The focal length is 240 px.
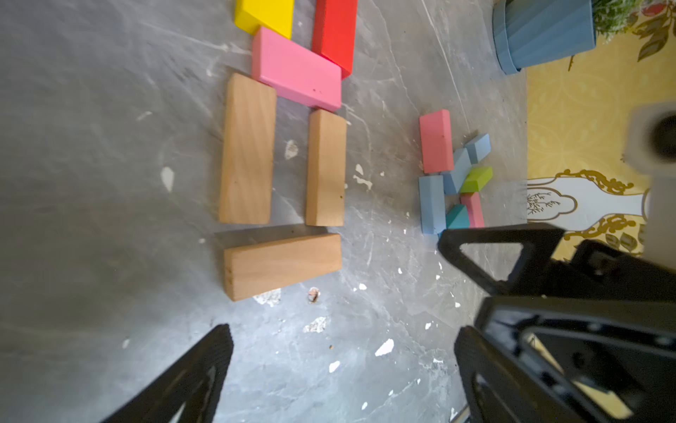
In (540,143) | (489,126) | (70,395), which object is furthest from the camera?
(540,143)

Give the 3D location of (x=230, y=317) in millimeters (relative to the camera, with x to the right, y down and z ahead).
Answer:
(-62, 60, 134)

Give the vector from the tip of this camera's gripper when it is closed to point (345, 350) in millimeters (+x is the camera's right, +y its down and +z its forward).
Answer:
(4, 60, 95)

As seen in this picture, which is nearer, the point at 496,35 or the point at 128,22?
the point at 128,22

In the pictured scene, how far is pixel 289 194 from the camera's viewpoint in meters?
0.16

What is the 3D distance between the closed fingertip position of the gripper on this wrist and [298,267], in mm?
61

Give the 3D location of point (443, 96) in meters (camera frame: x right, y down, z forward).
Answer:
(0.135, -0.132, 0.308)

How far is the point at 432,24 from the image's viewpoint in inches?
11.46

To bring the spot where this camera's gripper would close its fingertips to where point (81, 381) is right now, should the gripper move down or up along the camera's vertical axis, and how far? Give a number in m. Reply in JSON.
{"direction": "down", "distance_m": 0.017}

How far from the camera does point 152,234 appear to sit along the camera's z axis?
112 mm

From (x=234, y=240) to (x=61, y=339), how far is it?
0.07 meters

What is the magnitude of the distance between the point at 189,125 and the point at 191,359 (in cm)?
10.2

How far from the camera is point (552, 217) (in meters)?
0.60

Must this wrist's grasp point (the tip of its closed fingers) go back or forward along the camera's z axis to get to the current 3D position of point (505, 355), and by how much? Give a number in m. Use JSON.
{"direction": "back", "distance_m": 0.018}

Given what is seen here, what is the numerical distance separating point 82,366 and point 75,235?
0.05m

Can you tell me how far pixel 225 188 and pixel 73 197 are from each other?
5.6 centimetres

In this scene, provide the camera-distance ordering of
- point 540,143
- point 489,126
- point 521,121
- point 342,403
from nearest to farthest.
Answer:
point 342,403 → point 489,126 → point 521,121 → point 540,143

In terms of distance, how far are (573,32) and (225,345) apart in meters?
0.59

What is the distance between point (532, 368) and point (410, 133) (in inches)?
7.98

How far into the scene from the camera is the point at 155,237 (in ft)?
0.37

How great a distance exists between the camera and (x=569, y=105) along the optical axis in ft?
1.94

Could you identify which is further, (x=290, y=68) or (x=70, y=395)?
(x=290, y=68)

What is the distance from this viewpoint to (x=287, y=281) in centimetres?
14.3

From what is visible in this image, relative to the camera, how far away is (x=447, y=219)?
11.74 inches

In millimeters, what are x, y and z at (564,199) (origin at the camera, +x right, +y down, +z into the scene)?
(558, -12, 586)

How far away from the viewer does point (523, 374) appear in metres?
0.07

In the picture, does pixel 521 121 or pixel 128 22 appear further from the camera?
pixel 521 121
